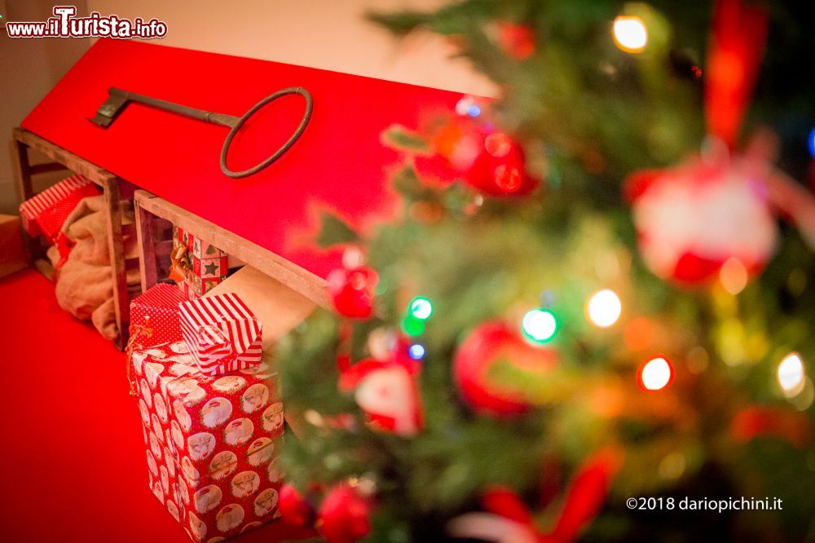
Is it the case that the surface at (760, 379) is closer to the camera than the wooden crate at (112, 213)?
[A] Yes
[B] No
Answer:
[A] Yes
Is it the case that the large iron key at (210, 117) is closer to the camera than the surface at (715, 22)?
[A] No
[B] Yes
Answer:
[A] No
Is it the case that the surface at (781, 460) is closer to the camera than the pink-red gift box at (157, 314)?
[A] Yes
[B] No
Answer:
[A] Yes
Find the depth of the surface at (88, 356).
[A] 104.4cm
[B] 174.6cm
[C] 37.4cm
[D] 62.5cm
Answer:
[B] 174.6cm
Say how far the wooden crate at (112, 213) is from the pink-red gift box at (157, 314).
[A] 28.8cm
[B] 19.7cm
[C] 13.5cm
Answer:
[A] 28.8cm
